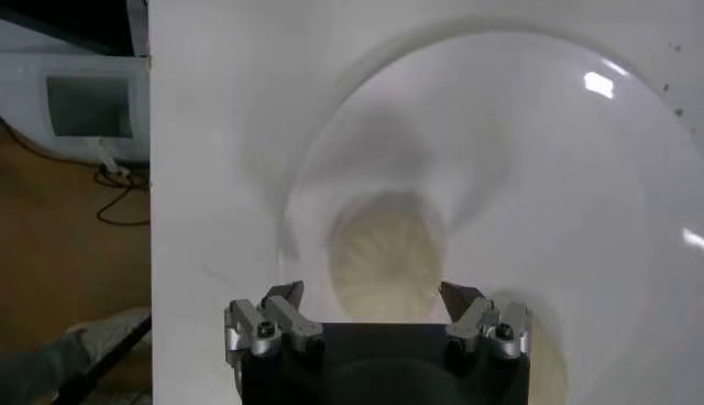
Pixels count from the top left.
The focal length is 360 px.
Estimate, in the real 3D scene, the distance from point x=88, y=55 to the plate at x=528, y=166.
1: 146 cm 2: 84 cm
2
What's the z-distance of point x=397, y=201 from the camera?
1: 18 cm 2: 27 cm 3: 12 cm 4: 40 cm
2
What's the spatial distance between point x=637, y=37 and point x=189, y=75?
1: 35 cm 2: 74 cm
1
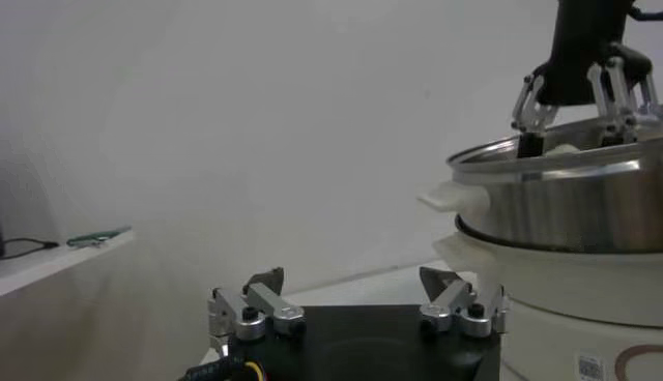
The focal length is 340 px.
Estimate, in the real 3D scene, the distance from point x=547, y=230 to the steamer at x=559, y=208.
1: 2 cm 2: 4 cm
1
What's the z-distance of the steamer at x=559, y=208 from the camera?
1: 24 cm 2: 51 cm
1
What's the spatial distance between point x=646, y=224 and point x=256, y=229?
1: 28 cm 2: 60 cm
2
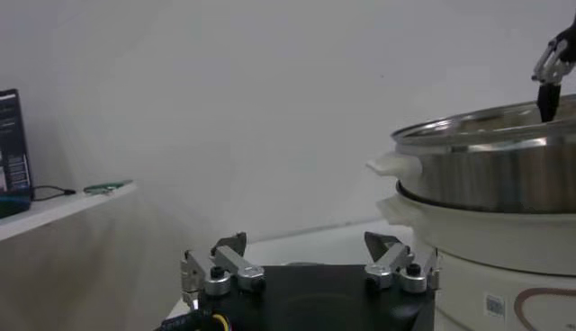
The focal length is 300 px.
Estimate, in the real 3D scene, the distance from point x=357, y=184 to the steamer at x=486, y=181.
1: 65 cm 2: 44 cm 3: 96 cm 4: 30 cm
2
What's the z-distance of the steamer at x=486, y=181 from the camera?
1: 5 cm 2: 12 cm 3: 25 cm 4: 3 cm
3
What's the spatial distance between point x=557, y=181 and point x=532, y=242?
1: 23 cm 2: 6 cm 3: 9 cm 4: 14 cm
2
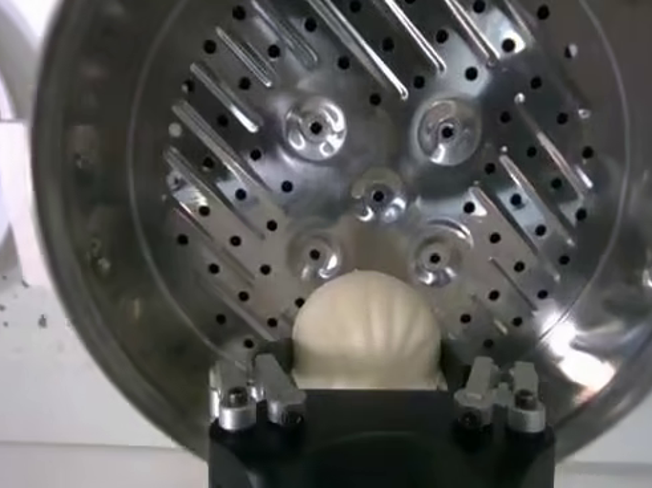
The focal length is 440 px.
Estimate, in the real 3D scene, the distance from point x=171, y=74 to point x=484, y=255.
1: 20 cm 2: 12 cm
1
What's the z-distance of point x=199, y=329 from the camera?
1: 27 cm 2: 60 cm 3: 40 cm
1
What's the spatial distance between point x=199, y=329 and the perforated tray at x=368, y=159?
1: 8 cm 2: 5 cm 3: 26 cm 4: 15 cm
4
